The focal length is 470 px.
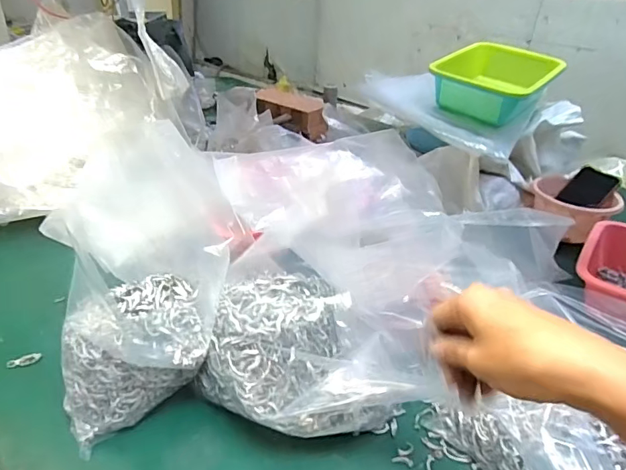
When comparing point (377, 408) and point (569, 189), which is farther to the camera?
point (569, 189)

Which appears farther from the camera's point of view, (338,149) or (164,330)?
(338,149)

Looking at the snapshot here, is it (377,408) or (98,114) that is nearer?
(377,408)

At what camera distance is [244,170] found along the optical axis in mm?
632

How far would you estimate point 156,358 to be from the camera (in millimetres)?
458

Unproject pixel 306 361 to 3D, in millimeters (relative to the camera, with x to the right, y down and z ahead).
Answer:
(-7, 127, 483)

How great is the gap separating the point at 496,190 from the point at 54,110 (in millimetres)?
805

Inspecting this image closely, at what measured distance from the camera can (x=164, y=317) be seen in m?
0.472

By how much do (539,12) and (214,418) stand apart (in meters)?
2.223

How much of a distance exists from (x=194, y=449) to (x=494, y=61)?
1030mm

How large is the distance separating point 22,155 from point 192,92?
39.4cm

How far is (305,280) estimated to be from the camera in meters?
0.506

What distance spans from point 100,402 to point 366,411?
0.266 m

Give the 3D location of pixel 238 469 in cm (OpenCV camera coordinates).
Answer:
(-7.2, 22.7, 46.5)

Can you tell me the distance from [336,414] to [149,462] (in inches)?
7.64

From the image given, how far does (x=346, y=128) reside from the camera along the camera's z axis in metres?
1.043

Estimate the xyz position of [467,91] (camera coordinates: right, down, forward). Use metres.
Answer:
(0.291, -0.272, 0.888)

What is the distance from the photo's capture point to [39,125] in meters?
0.765

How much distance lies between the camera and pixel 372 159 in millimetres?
729

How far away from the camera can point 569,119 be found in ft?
3.020

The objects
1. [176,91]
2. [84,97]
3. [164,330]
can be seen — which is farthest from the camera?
[84,97]

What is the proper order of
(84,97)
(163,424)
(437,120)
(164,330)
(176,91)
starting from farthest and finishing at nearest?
(437,120) > (84,97) > (176,91) > (163,424) > (164,330)

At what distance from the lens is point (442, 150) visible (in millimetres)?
850
